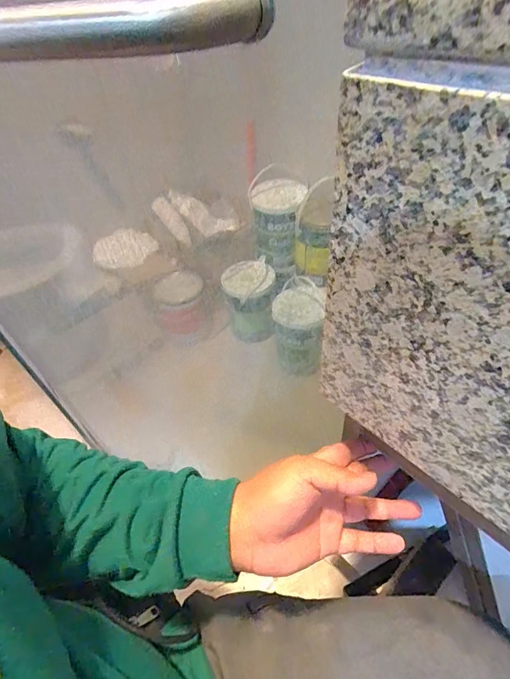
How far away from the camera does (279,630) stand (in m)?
0.357

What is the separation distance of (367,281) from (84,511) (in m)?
0.280

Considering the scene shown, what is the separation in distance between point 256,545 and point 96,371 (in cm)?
99.7

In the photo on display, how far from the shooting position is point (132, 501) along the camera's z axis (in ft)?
0.989

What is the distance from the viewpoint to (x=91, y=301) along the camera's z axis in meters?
1.113

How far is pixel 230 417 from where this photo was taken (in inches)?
47.55

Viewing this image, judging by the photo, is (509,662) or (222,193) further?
(222,193)

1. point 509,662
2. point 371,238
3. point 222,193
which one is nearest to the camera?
point 371,238

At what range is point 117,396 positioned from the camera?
1.162m

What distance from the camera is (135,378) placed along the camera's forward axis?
3.896 feet

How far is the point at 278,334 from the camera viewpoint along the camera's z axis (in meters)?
1.173

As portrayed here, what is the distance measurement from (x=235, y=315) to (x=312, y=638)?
936 mm

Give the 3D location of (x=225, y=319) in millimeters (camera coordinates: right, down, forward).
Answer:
(-99, -66, 1221)

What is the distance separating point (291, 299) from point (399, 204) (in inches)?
37.51

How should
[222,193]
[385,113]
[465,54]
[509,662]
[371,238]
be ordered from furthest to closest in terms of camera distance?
[222,193] → [509,662] → [371,238] → [385,113] → [465,54]

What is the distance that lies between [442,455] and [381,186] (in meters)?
0.172

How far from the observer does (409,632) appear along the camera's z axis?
0.355 m

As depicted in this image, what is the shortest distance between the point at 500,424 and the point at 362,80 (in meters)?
0.173

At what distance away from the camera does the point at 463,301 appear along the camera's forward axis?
165mm

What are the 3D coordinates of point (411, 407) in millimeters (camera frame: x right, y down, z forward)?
(99, 43, 233)

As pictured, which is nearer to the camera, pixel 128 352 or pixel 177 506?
pixel 177 506

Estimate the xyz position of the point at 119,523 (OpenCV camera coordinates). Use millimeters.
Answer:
(-109, 148, 297)

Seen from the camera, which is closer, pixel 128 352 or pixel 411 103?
pixel 411 103
